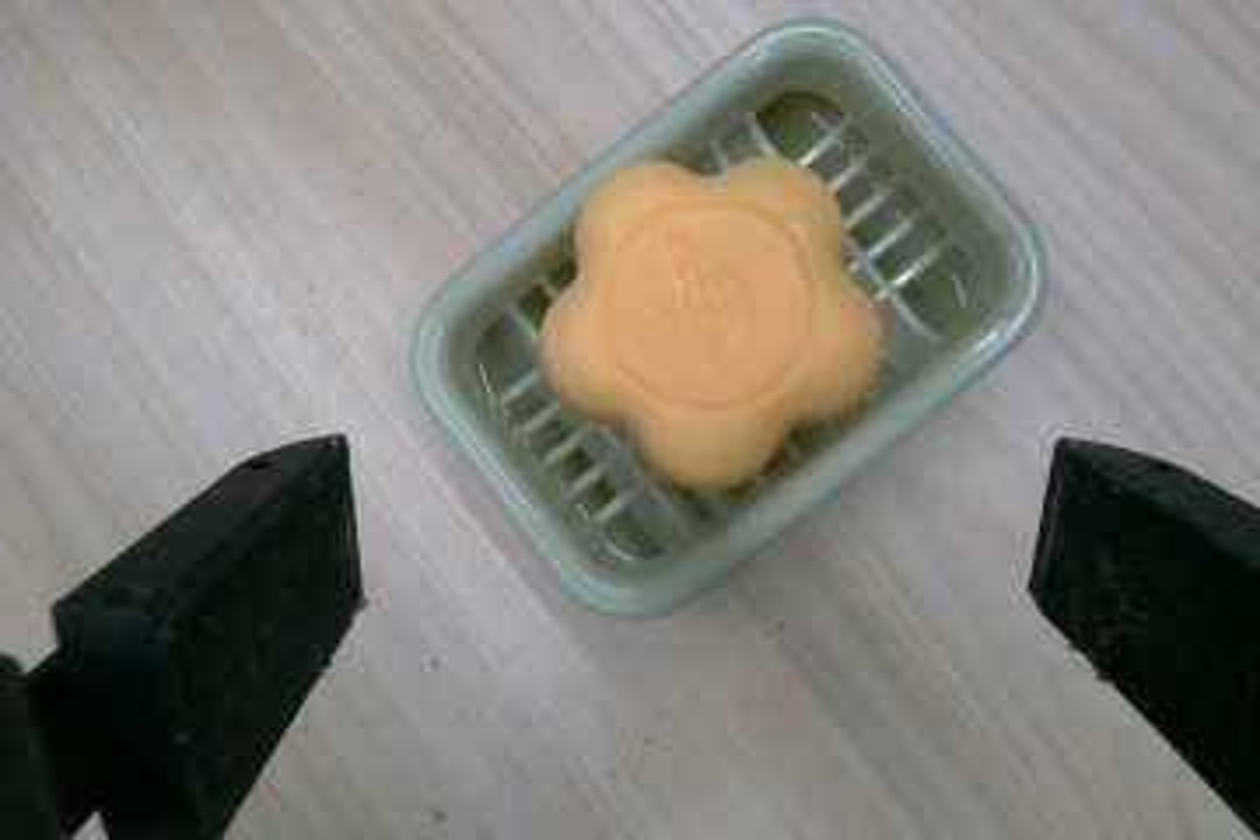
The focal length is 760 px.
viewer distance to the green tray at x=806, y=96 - 17 cm
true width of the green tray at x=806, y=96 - 8 cm
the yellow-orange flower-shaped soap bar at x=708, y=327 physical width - 6 cm
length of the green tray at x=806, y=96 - 12 cm
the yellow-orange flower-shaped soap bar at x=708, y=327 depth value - 14 cm
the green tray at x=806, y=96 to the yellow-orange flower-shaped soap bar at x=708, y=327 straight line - 7 cm
